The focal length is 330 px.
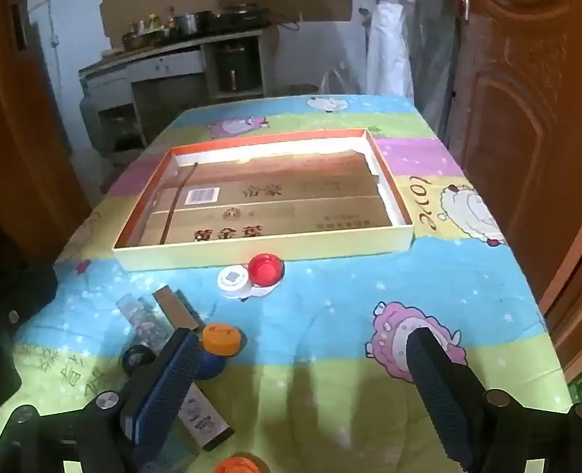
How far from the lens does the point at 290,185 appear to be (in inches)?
15.55

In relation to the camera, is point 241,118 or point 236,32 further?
point 236,32

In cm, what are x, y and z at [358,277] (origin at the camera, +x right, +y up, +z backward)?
(6.0, -3.6, -28.7)

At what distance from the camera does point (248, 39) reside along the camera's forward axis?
1574 mm

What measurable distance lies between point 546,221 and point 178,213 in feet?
2.207

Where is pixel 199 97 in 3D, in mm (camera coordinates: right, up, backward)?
(-575, 866, -1852)

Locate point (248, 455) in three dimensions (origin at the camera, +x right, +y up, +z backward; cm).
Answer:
(-3.0, -14.2, -17.7)

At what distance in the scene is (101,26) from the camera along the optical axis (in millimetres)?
1812

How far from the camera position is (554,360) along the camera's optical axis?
0.629 ft

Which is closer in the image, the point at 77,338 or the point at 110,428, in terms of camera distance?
the point at 110,428

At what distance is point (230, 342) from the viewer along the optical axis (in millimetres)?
230

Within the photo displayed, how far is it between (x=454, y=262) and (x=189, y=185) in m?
0.335

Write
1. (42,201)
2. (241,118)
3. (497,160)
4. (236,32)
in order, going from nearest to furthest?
(42,201), (241,118), (497,160), (236,32)

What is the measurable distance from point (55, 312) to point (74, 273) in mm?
59

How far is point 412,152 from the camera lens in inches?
18.22

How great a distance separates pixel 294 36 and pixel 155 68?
3.018ft

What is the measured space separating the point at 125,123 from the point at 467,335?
7.438 feet

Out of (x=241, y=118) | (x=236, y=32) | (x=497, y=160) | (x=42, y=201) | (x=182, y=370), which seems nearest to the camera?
(x=182, y=370)

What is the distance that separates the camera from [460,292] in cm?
26.1

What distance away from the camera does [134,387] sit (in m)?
0.076

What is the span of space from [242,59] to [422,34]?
1.011 meters

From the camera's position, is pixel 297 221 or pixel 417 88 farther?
pixel 417 88

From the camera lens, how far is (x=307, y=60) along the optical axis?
1972mm
